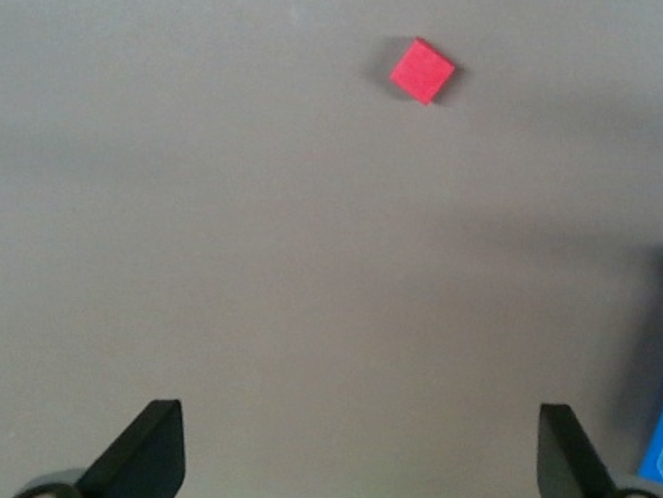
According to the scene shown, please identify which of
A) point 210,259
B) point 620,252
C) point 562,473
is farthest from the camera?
point 210,259

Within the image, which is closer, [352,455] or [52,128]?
[52,128]

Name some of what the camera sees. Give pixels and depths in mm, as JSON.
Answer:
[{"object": "red cube", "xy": [424, 70], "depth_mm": 408}]

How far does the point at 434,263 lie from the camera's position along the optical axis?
1.588 ft

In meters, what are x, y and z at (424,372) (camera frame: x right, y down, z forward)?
(0.081, 0.107, 0.523)

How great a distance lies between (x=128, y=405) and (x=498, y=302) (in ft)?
1.156

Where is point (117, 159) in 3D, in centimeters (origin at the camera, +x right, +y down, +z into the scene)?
(-16.9, -7.2, 49.7)

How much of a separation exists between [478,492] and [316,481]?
152 millimetres

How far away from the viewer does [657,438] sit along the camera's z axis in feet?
1.595

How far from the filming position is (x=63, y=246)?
53.7cm

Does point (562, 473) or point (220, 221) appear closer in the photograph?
point (562, 473)

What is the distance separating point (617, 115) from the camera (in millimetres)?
418

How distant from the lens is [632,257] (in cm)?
45.4

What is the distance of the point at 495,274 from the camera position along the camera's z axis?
0.479 meters

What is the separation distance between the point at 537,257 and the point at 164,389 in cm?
35.3

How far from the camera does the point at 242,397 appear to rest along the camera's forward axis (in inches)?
22.19

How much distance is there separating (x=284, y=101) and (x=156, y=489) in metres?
0.353

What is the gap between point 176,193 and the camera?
500mm
